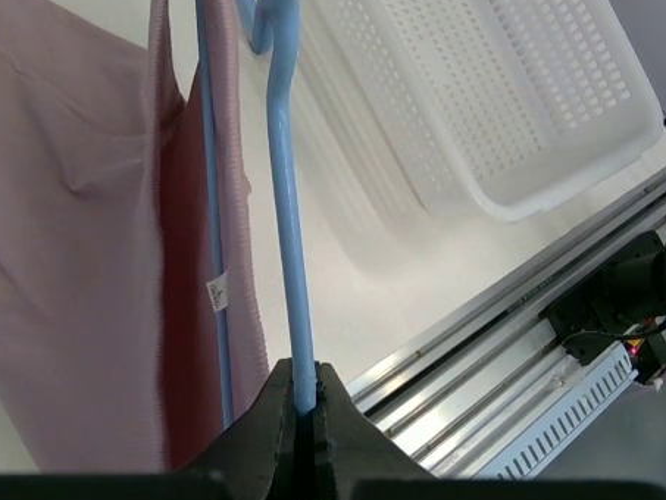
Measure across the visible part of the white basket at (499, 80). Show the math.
Actual size ≈ 32.3 cm
Edges: (306, 80), (644, 75)
Size in the image = √((644 − 306)² + (80 − 75)²) = 338 px
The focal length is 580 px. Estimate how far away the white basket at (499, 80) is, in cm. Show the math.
Depth = focal length × actual size / size in the image = 580 × 32.3 / 338 = 55.4 cm
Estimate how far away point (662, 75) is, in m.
0.77
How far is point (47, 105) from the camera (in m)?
0.41
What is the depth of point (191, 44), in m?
0.46
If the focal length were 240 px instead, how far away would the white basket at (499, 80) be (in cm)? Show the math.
Depth = focal length × actual size / size in the image = 240 × 32.3 / 338 = 22.9 cm
